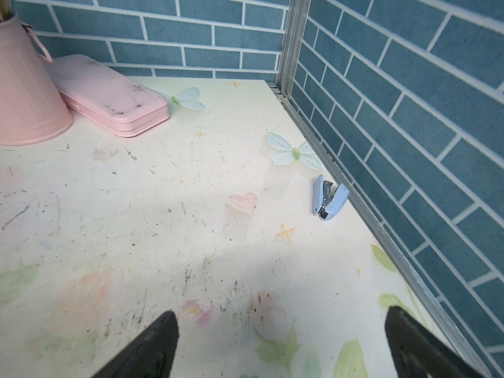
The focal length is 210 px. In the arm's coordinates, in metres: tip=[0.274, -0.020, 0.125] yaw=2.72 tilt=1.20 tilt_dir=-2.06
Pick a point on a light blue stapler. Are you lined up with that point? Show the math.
Light blue stapler: pixel (327, 203)
Where the gripper would land if lowered vertically: (253, 360)
Offset right in the picture ≈ 0.086 m
Offset up in the picture ≈ 0.158 m
Picture right, in the arm's axes = (cos(yaw), sin(yaw)) = (cos(2.72), sin(2.72)) = (-0.912, 0.409)
Picture up, in the arm's axes = (-sin(yaw), cos(yaw)) = (-0.409, -0.912)
Move = offset right × picture right + offset up × picture up = 0.086 × (-0.912, 0.409) + 0.158 × (-0.409, -0.912) = (-0.143, -0.109) m
New position = tip + move = (0.274, -0.020) + (-0.143, -0.109) = (0.131, -0.129) m
Length of the move = √((-0.143)² + (-0.109)²) = 0.180 m
Lined up (within 0.02 m)? 0.180 ≥ 0.02, so no
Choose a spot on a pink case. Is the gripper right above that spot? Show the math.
Pink case: pixel (113, 100)
Where the gripper would land if lowered vertically: (253, 360)
Offset right in the picture ≈ -0.227 m
Offset up in the picture ≈ 0.281 m
Picture right, in the arm's axes = (cos(yaw), sin(yaw)) = (cos(2.72), sin(2.72)) = (-0.912, 0.409)
Picture up, in the arm's axes = (-sin(yaw), cos(yaw)) = (-0.409, -0.912)
Move = offset right × picture right + offset up × picture up = -0.227 × (-0.912, 0.409) + 0.281 × (-0.409, -0.912) = (0.092, -0.349) m
New position = tip + move = (0.274, -0.020) + (0.092, -0.349) = (0.366, -0.369) m
Length of the move = √(0.092² + (-0.349)²) = 0.361 m
Lined up (within 0.02 m)? 0.361 ≥ 0.02, so no
